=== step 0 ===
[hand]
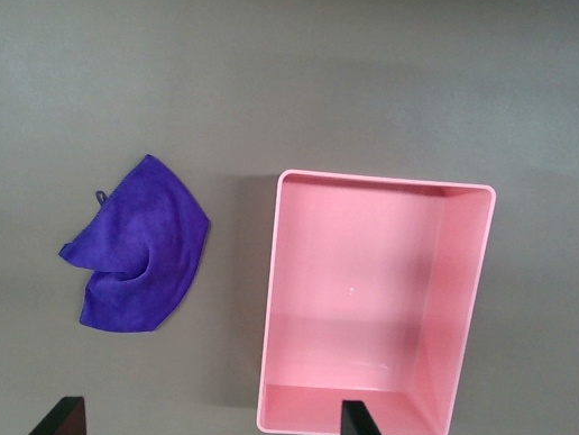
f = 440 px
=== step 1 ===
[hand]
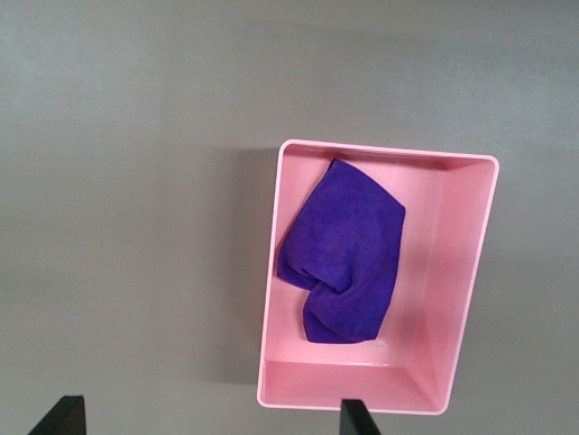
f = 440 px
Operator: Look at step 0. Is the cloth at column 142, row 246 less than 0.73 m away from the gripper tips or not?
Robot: yes
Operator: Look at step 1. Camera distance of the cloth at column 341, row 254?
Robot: Roughly 0.562 m.
